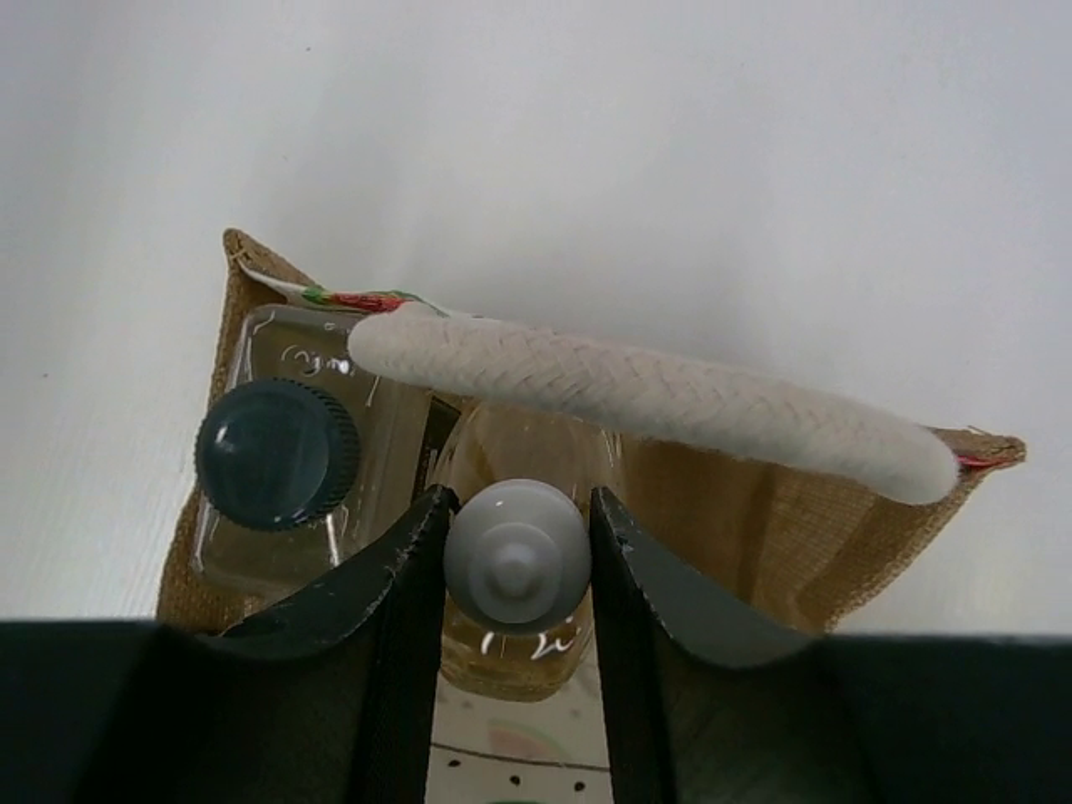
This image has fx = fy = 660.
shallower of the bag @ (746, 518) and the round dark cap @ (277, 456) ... The round dark cap
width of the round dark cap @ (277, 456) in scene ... 3.6cm
